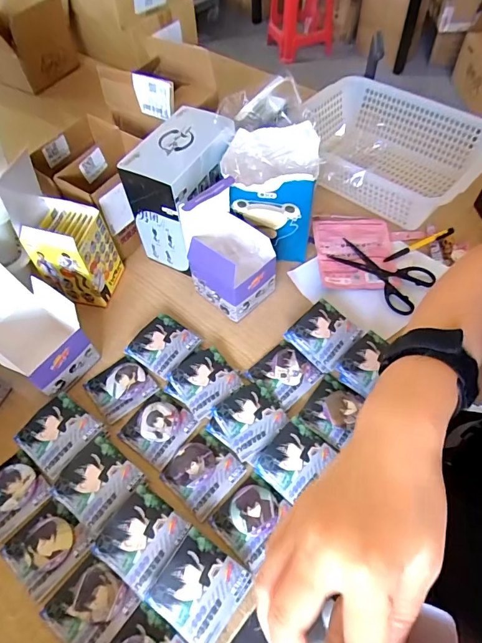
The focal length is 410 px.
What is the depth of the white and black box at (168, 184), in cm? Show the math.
Edge pixels: (202, 109), (151, 259)
Actual size parallel to the image plane ~ 26.4 cm
Size in the image = sqrt((202 - 151)**2 + (259 - 109)**2) = 158 px
Depth = focal length * actual size / size in the image = 410 * 26.4 / 158 = 68.5 cm
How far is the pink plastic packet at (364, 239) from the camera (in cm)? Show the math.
Edge pixels: (315, 247), (393, 247)
Actual size parallel to the image plane ~ 13.4 cm
Size in the image = 393 - 315 = 78 px
Depth = focal length * actual size / size in the image = 410 * 13.4 / 78 = 70.4 cm
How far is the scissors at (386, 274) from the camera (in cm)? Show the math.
Edge pixels: (327, 254), (409, 315)
Actual size parallel to the image plane ~ 16.9 cm
Size in the image = sqrt((409 - 327)**2 + (315 - 254)**2) = 102 px
Depth = focal length * actual size / size in the image = 410 * 16.9 / 102 = 67.9 cm
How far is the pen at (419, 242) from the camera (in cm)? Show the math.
Edge pixels: (384, 259), (454, 229)
Actual size parallel to the image plane ~ 13.0 cm
Size in the image = sqrt((454 - 384)**2 + (259 - 229)**2) = 76 px
Depth = focal length * actual size / size in the image = 410 * 13.0 / 76 = 70.1 cm
